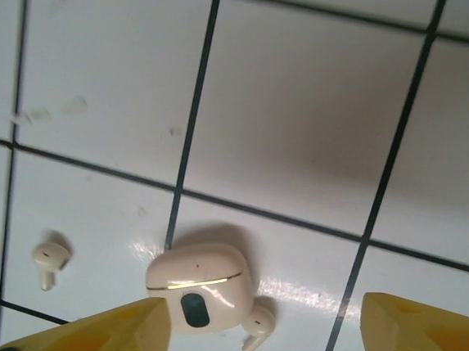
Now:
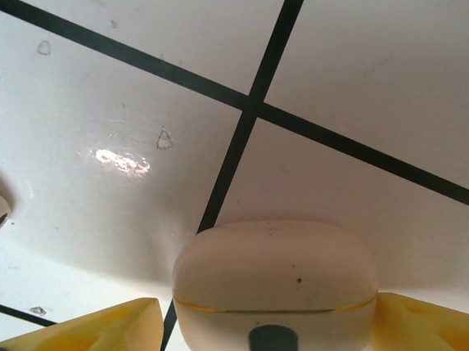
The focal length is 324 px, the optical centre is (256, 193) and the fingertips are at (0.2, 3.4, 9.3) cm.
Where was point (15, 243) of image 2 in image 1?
[72, 276]
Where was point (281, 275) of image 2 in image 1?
[190, 264]
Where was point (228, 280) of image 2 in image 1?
[168, 271]
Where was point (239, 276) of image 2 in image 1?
[172, 269]
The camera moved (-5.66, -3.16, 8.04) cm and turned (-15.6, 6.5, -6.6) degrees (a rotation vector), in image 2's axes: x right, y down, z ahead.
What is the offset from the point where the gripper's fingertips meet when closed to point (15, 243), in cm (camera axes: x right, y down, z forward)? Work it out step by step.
Match in image 1: (72, 276)
Lens distortion: small
Without the rotation = (72, 276) rotated by (15.6, -6.5, 6.6) degrees = (21, 164)
Parallax in y = 164 - 243 = -79 px
Pixels from centre = 164 - 193 = -29 px
Depth = (focal length * move down - pixels from centre * move ahead) / parallax = (324 * (-3.16) - (-29) * 8.04) / (-79) = (-1023.84 - (-233.16)) / (-79) = -790.68 / (-79) = 10.0 cm
Right of the camera = (x - centre x) * depth / focal length = (15 - 256) * 10.0 / 324 = -7.4 cm
Down from the camera = (y - centre y) * depth / focal length = (243 - 193) * 10.0 / 324 = 1.5 cm
Offset = (right, down, depth) - fingertips = (-7.4, 1.5, 10.0) - (0.2, 3.4, 9.3) = (-7.6, -1.9, 0.7) cm
Between the fingers? no
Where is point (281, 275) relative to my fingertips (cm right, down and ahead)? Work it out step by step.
Match in image 1: (190, 264)
Lens distortion: small
Without the rotation = (190, 264) rotated by (15.6, -6.5, 6.6) degrees = (149, 165)
Parallax in x = 149 - 281 = -132 px
Pixels from centre = 149 - 256 = -107 px
Depth = (focal length * move right - pixels from centre * move ahead) / parallax = (324 * (-5.66) - (-107) * 8.04) / (-132) = (-1833.84 - (-860.28)) / (-132) = -973.56 / (-132) = 7.4 cm
Right of the camera = (x - centre x) * depth / focal length = (281 - 256) * 7.4 / 324 = 0.6 cm
Down from the camera = (y - centre y) * depth / focal length = (275 - 193) * 7.4 / 324 = 1.9 cm
Offset = (right, down, depth) - fingertips = (0.6, 1.9, 7.4) - (0.2, 3.4, 9.3) = (0.4, -1.5, -1.9) cm
Between the fingers? no
